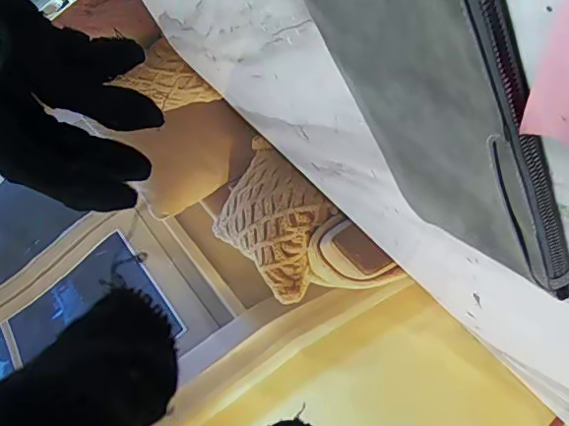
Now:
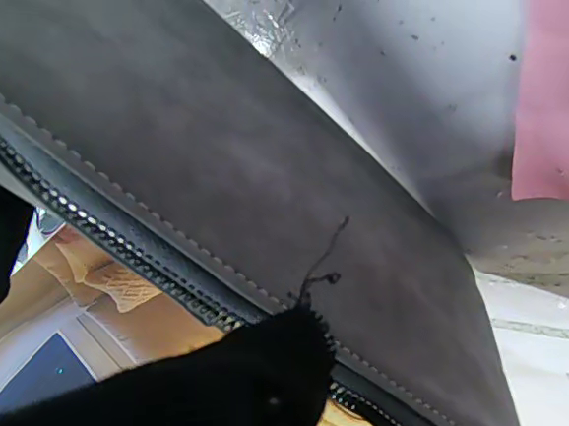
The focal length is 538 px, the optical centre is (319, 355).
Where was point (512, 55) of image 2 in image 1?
[548, 7]
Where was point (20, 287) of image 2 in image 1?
hidden
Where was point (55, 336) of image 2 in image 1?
hidden
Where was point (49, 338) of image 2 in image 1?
hidden
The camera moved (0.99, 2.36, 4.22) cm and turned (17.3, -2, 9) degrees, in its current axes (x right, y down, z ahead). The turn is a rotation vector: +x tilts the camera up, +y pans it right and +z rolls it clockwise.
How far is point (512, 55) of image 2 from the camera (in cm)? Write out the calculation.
Same point in image 1: (548, 7)
Lens distortion: small
Without the rotation = (548, 7) rotated by (-17.3, 2, -9) degrees = (499, 174)
Parallax in y = 174 - 55 = 119 px
Pixels from centre = 174 - 355 = -181 px
Depth = (focal length * move down - pixels from centre * move ahead) / parallax = (538 * 2.36 - (-181) * 4.22) / 119 = (1269.68 - (-763.82)) / 119 = 2033.5 / 119 = 17.1 cm
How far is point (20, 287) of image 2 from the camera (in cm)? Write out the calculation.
Same point in image 1: hidden, so can't triangulate
Estimated depth ~ 111.5 cm
